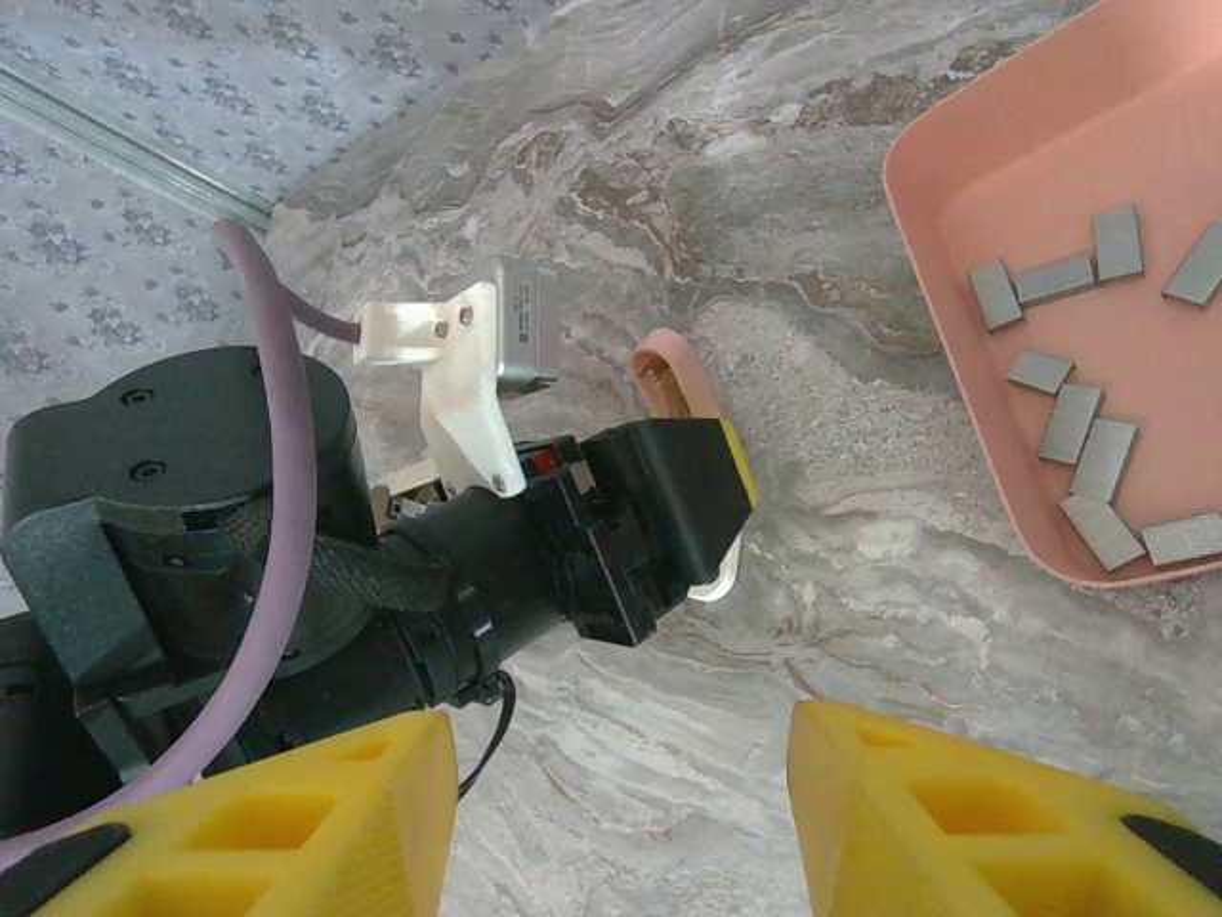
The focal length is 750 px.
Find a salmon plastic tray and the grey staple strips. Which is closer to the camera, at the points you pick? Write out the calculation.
Salmon plastic tray: pixel (1012, 191), depth ≈ 28.5 cm
Grey staple strips: pixel (1070, 421), depth ≈ 24.5 cm
Compare the depths: 24.5 < 28.5
Closer: grey staple strips
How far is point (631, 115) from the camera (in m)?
0.456
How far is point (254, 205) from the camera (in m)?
0.836
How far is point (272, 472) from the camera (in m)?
0.146
